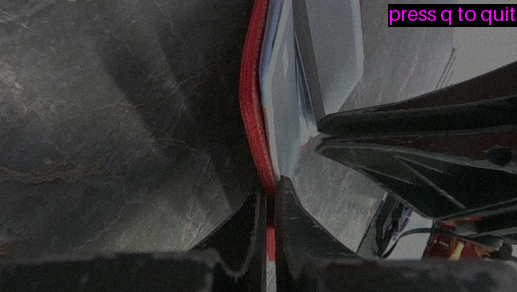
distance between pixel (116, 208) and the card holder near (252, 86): 5.8 cm
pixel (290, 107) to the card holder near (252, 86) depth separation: 4.3 cm
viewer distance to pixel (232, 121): 15.4 cm
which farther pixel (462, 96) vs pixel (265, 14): pixel (462, 96)
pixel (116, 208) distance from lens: 11.7 cm
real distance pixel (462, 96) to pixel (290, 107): 8.0 cm
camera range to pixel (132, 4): 10.3 cm
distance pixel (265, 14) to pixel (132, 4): 4.9 cm
